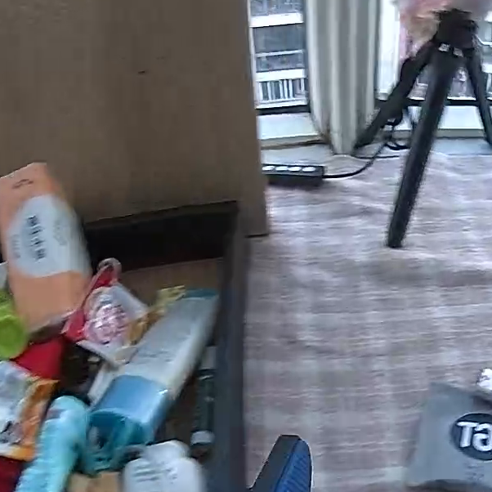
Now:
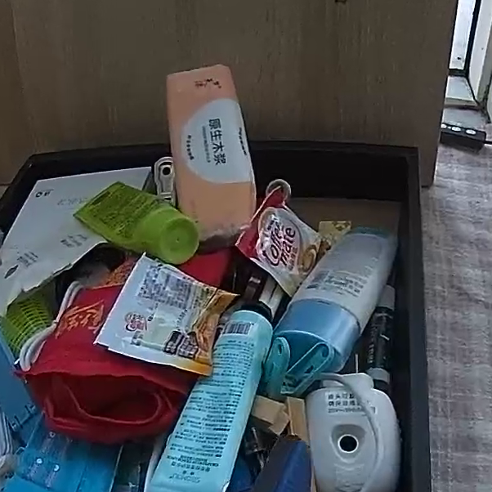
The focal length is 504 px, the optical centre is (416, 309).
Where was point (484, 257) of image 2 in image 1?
[318, 298]
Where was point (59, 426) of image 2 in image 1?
out of view
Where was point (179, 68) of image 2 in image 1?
[22, 162]
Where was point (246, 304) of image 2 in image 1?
[73, 386]
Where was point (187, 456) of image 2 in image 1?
out of view
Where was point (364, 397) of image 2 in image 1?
[166, 466]
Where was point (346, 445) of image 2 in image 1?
out of view
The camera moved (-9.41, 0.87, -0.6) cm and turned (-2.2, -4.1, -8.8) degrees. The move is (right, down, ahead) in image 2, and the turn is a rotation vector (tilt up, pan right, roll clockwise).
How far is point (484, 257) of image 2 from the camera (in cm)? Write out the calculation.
Same point in image 1: (318, 298)
Lens distortion: small
With the camera's turn undone = (318, 298) rotated by (2.2, 4.1, 8.8) degrees = (359, 267)
Parallax in x = 359 - 484 = -125 px
Pixels from centre = 359 - 416 = -57 px
Depth = (focal length * move right - pixels from centre * move ahead) / parallax = (504 * (-9.41) - (-57) * (-0.6)) / (-125) = (-4742.64 - 34.2) / (-125) = -4776.84 / (-125) = 38.2 cm
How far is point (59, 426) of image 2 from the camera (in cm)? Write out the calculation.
Same point in image 1: out of view, so can't triangulate
Depth by eye ≈ 19.3 cm
